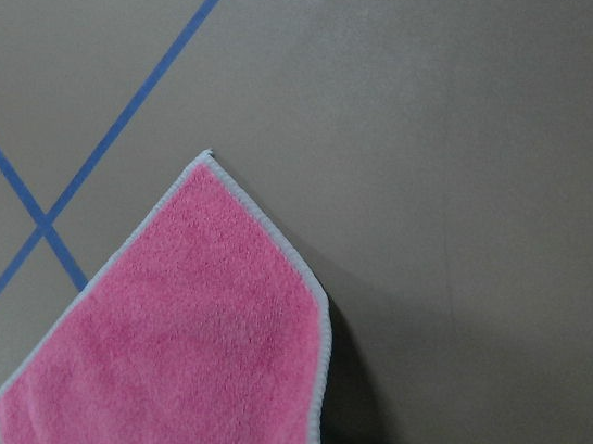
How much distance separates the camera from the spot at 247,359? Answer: Looks like 26.2 cm.
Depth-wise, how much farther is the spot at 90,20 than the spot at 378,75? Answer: My estimate is 11.2 cm.
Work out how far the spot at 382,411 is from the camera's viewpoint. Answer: Maybe 23.5 cm.
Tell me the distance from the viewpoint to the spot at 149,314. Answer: The spot at 149,314 sits about 29.3 cm away.
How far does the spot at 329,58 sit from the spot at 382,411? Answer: approx 18.8 cm
